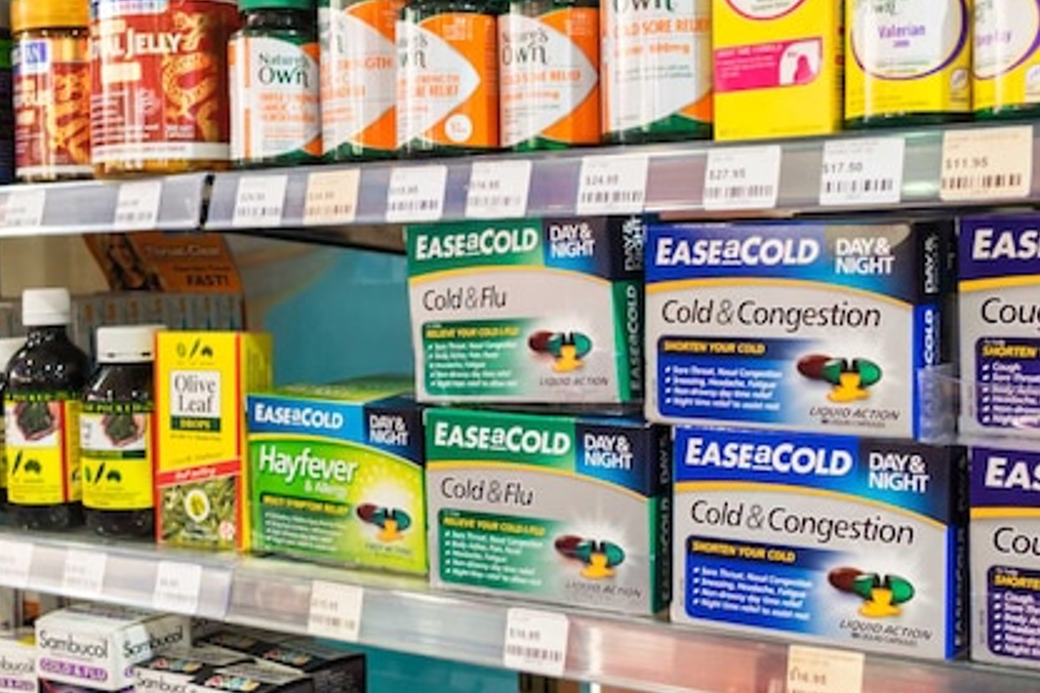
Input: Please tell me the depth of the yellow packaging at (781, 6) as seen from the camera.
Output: 68.1 cm.
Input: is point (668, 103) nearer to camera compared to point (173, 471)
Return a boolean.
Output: True
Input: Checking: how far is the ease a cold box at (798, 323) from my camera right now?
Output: 69.6 cm.
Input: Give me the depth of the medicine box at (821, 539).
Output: 69.3 cm.
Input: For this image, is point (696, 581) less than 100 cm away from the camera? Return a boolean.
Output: True
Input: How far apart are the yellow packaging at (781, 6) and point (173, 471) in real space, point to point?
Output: 38.4 cm.
